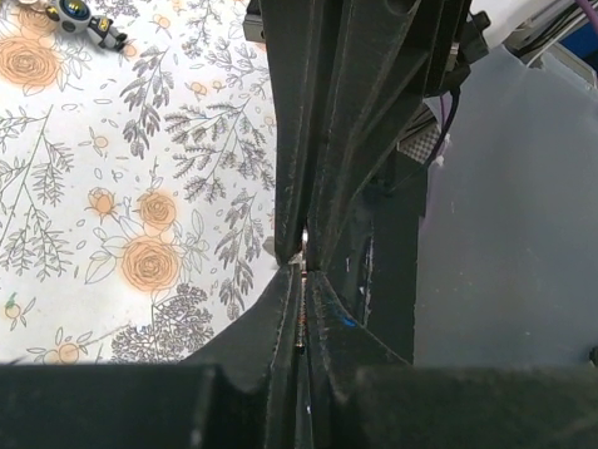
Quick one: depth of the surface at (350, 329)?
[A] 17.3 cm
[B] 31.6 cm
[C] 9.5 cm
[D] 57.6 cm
C
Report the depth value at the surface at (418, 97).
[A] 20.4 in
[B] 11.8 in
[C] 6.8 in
C
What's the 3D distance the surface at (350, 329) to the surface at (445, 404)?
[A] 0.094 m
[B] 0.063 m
B
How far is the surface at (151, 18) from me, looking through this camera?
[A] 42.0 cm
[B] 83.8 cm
A
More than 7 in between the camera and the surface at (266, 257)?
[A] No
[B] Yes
B
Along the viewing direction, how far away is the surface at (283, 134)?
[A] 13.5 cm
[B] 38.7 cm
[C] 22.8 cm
A
